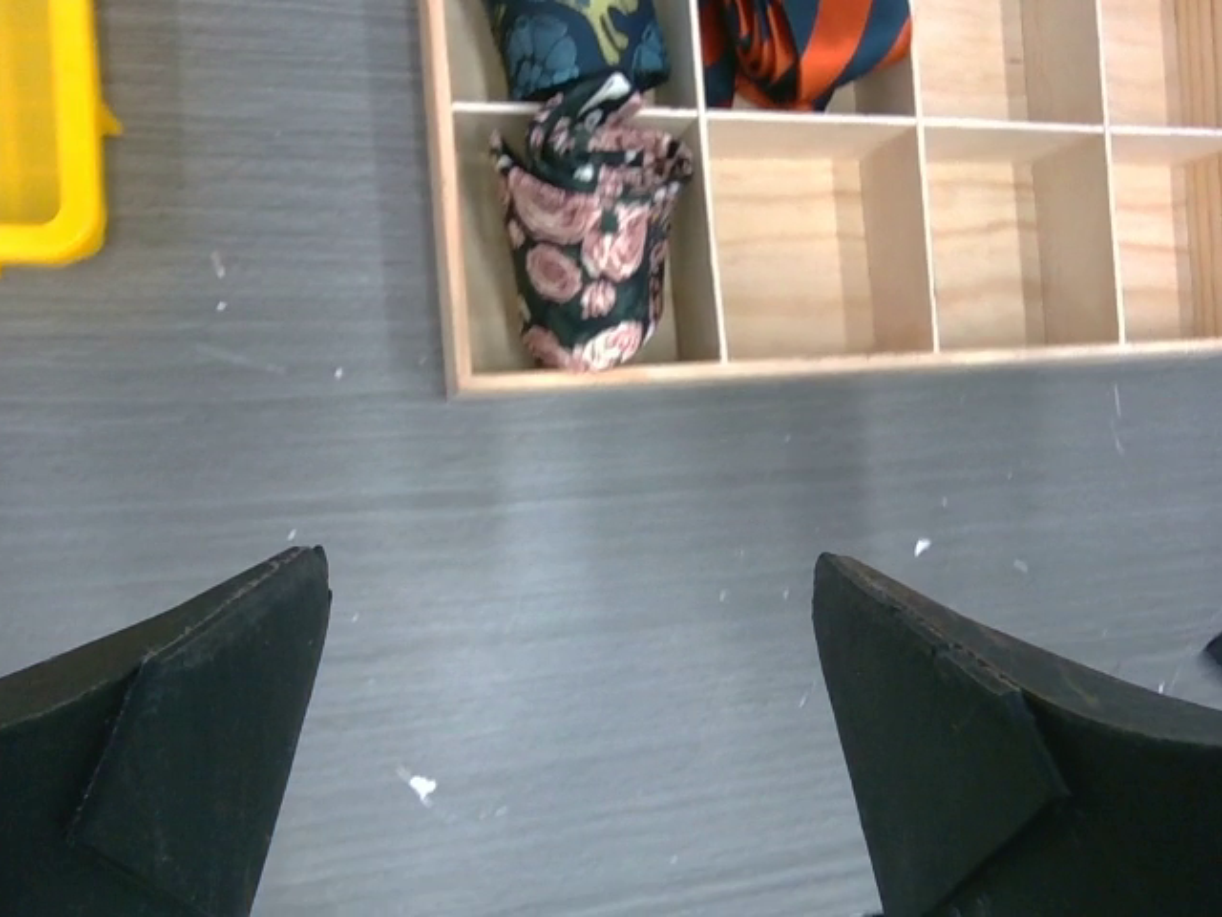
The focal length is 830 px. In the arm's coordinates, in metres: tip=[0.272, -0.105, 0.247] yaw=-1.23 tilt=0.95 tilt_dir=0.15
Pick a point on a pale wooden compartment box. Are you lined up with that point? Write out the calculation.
Pale wooden compartment box: pixel (1018, 205)
Where the gripper would land, going straight down: (441, 528)
Offset right in the picture: about 0.310 m
Offset up in the picture: about 0.175 m
Picture right, in the arm's axes = (cos(yaw), sin(yaw)) = (cos(-1.23), sin(-1.23)) = (0.334, -0.942)
Picture up, in the arm's axes = (-sin(yaw), cos(yaw)) = (0.942, 0.334)
Move = offset right * picture right + offset up * picture up = 0.310 * (0.334, -0.942) + 0.175 * (0.942, 0.334) = (0.268, -0.234) m
Target = tip + move = (0.272, -0.105) + (0.268, -0.234) = (0.540, -0.339) m
Length of the move = sqrt(0.268^2 + (-0.234)^2) = 0.356 m
Lined up (within 0.02 m)? 0.356 >= 0.02, so no
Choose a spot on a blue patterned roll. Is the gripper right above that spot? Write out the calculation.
Blue patterned roll: pixel (568, 39)
Where the gripper would land, going straight down: (441, 528)
Offset right in the picture: about 0.038 m
Offset up in the picture: about 0.189 m
Picture right, in the arm's axes = (cos(yaw), sin(yaw)) = (cos(-1.23), sin(-1.23)) = (0.334, -0.942)
Picture up, in the arm's axes = (-sin(yaw), cos(yaw)) = (0.942, 0.334)
Move = offset right * picture right + offset up * picture up = 0.038 * (0.334, -0.942) + 0.189 * (0.942, 0.334) = (0.191, 0.027) m
Target = tip + move = (0.272, -0.105) + (0.191, 0.027) = (0.463, -0.078) m
Length of the move = sqrt(0.191^2 + 0.027^2) = 0.193 m
Lined up (within 0.02 m)? 0.193 >= 0.02, so no
